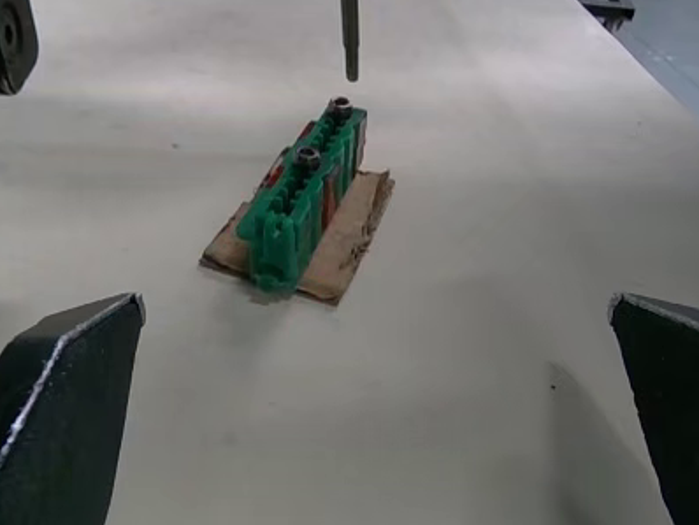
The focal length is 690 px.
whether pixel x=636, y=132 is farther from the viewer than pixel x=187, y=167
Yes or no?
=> yes
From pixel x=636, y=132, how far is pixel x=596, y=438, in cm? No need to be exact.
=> I'd say 11 cm.
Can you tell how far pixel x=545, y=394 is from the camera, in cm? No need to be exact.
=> Roughly 11 cm from the viewpoint.
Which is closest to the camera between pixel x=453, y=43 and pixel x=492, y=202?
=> Pretty sure it's pixel x=492, y=202.
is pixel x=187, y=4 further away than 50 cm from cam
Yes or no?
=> no
